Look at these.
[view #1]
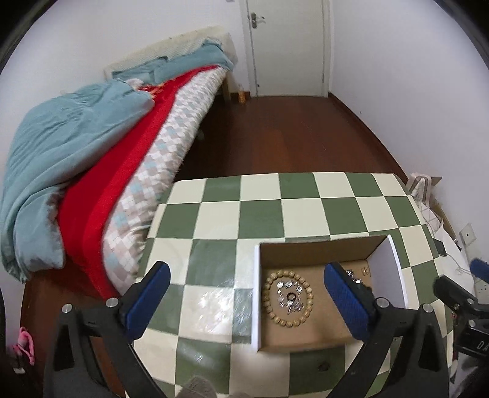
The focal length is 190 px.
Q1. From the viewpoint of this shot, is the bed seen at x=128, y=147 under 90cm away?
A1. Yes.

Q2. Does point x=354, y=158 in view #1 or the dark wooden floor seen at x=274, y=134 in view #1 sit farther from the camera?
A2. Probably the dark wooden floor seen at x=274, y=134 in view #1.

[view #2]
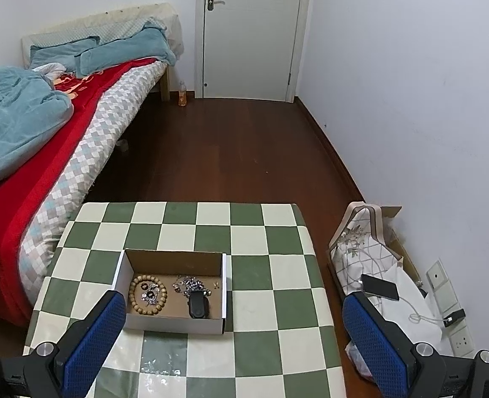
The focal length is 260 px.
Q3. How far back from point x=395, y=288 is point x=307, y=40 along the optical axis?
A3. Around 120.4cm, I think.

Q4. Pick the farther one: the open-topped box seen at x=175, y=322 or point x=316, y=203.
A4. I'd go with point x=316, y=203.

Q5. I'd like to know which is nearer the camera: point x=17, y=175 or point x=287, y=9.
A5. Going with point x=17, y=175.

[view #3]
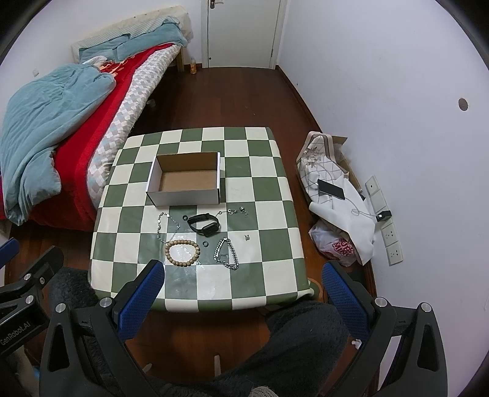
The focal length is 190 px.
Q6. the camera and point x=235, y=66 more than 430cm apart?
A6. No.

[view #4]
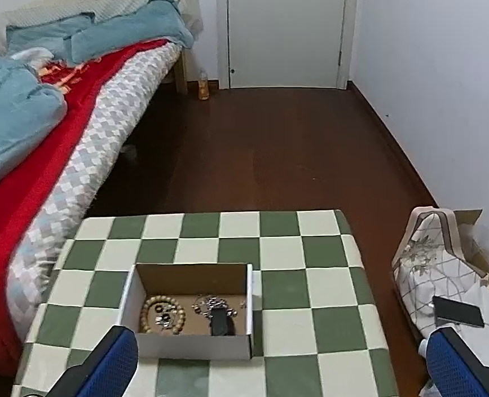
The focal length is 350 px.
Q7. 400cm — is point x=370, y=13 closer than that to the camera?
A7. Yes.

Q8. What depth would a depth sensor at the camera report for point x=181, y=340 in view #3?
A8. That's 65.0cm.

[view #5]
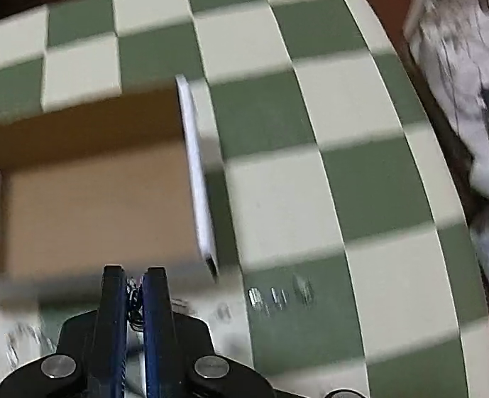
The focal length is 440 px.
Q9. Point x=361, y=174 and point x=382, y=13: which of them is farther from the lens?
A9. Looks like point x=382, y=13.

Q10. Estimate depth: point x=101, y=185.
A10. It's 33.1cm away.

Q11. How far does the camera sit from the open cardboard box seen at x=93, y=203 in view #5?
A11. Around 32.6cm.

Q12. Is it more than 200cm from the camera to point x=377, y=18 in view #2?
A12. No.

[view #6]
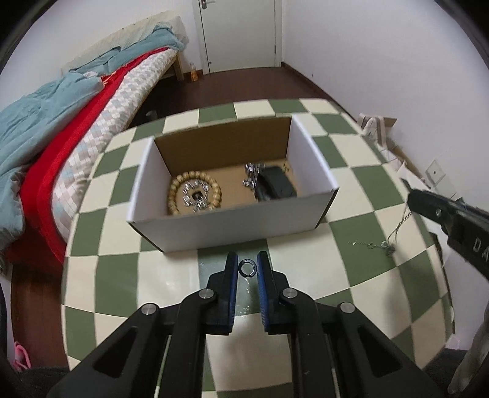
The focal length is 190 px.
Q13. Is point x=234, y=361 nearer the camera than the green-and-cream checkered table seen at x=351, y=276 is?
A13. Yes.

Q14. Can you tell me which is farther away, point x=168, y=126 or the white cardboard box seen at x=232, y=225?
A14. Point x=168, y=126 lies farther out.

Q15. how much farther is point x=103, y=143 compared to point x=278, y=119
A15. It's 17.0cm farther away.

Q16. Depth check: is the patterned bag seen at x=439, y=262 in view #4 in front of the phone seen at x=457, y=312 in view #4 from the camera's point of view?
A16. No.

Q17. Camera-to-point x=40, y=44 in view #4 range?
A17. 192.2cm, roughly.

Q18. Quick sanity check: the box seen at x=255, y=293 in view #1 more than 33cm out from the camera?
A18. No.

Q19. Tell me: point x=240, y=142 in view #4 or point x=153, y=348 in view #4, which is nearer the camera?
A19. It looks like point x=153, y=348 in view #4 is nearer.

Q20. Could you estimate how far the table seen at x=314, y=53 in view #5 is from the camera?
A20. Around 37.3cm.

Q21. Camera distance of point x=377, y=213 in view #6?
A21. The depth is 20.7cm.

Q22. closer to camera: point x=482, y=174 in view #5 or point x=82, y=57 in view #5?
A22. Point x=82, y=57 in view #5 is closer.

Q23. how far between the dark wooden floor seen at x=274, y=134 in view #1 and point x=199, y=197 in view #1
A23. Around 114.0cm, point to point.

